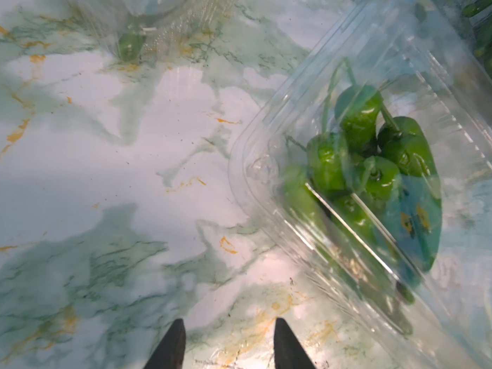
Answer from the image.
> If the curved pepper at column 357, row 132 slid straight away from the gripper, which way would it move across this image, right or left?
right
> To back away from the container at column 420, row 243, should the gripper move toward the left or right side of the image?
left
